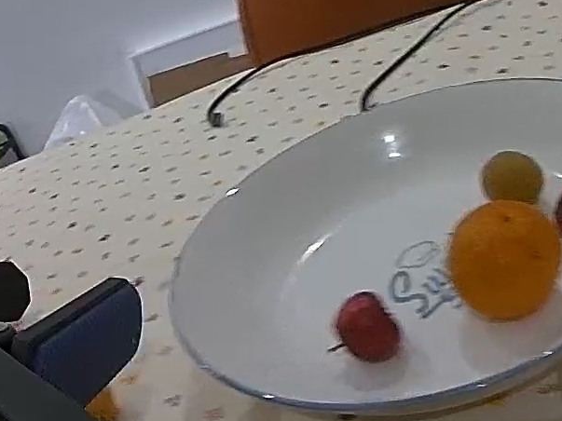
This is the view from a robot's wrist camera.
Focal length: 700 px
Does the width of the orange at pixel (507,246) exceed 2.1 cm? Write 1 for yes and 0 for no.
1
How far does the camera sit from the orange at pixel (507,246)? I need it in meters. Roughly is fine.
It's roughly 0.23 m from the lens.
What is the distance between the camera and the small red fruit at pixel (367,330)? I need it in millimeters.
I'd say 236 mm.
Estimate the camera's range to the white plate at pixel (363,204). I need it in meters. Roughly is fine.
Somewhere near 0.34 m.
